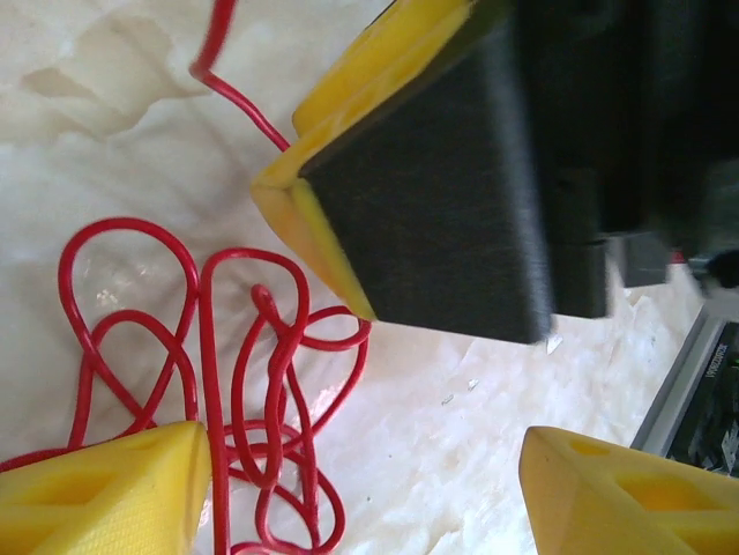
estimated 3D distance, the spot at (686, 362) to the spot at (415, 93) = 36.7 centimetres.
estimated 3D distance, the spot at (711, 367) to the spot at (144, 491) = 41.9 centimetres.
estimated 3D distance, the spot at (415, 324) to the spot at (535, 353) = 15.2 centimetres.
